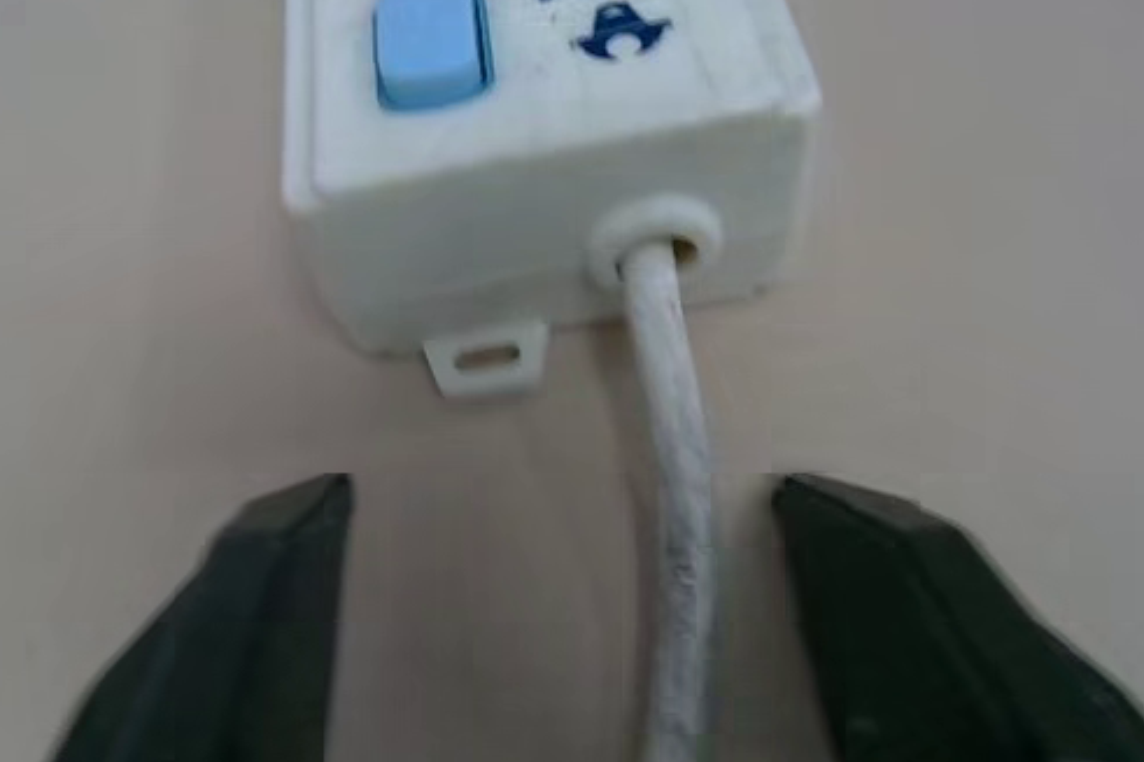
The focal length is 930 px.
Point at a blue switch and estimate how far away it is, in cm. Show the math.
Pixel: (427, 38)
Edges: (374, 44), (483, 34)
Apparent size = √((483 - 374)² + (44 - 34)²) = 109 px
Real size ≈ 1.2 cm
Distance from the camera = focal length · real size / apparent size = 930 · 1.2 / 109 = 10.2 cm
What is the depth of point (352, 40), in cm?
11.0
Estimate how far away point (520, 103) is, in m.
0.101
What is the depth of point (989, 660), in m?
0.066
